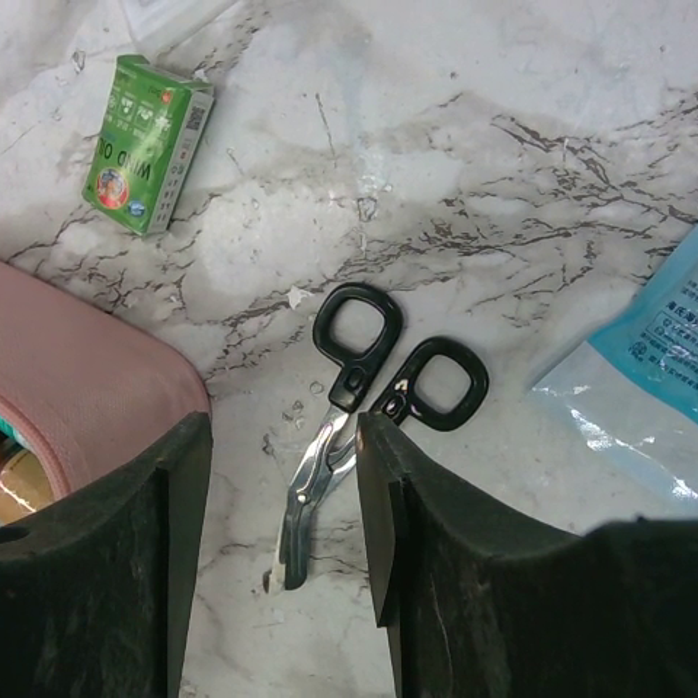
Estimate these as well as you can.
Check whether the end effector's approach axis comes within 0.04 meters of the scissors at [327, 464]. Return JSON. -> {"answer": false}
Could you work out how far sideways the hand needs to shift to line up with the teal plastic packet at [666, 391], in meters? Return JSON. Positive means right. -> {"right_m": 0.116}
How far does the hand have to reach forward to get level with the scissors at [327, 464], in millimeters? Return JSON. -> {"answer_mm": 32}
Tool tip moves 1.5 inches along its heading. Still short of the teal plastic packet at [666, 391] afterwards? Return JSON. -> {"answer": false}
